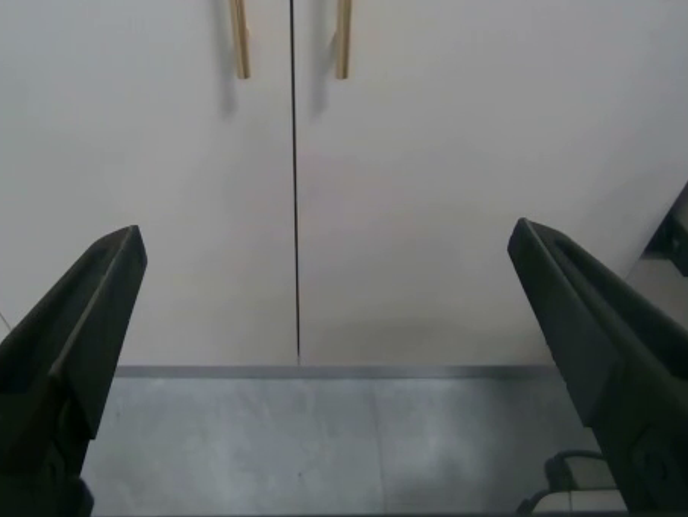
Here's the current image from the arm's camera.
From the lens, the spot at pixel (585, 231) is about 0.552 meters away.
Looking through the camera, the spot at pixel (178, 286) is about 0.554 meters away.
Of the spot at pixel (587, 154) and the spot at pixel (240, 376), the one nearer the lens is the spot at pixel (587, 154).
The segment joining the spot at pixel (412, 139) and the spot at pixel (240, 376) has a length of 0.498 meters.
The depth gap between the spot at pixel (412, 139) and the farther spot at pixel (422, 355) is 0.234 meters.
